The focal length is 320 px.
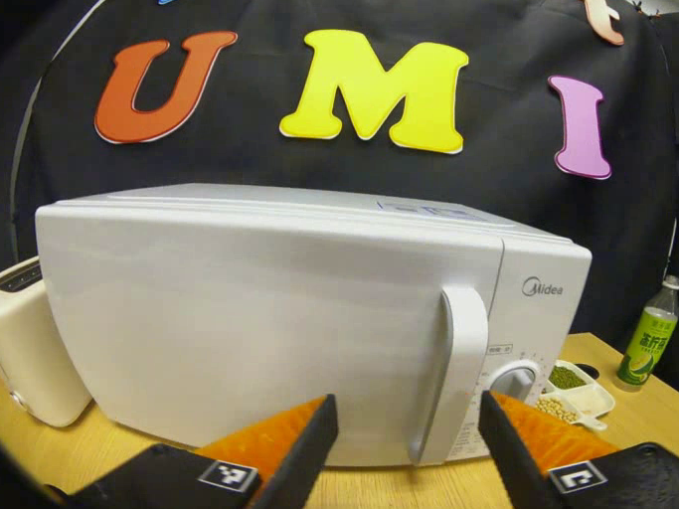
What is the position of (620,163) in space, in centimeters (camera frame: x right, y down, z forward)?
(63.8, -26.1, 49.9)

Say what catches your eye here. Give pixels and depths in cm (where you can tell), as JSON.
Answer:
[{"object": "cream toaster", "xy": [24, 344]}, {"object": "white divided food dish", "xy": [576, 398], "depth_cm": 28.0}, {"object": "white microwave oven", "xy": [257, 319], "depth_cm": 17.0}, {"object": "green drink bottle", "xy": [647, 339], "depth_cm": 25.8}]

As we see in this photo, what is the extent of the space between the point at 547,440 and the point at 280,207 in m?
0.179

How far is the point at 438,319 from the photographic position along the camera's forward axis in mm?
167

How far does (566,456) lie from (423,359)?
0.115 metres

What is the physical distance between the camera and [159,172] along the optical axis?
1.706 ft

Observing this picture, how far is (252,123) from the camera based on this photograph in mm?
518

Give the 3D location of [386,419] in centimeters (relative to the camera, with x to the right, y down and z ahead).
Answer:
(2.6, 12.9, 19.1)

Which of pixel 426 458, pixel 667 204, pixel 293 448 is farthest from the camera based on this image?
pixel 667 204

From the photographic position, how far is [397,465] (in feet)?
0.749

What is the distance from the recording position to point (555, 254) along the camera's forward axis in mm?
153

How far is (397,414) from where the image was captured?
0.190 m

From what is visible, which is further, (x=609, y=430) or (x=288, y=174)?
(x=288, y=174)

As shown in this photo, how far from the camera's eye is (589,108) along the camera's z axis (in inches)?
18.93

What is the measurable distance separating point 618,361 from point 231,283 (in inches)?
23.61

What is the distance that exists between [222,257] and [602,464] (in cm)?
18.7

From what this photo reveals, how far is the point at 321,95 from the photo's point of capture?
512mm

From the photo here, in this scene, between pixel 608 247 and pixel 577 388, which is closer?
pixel 577 388
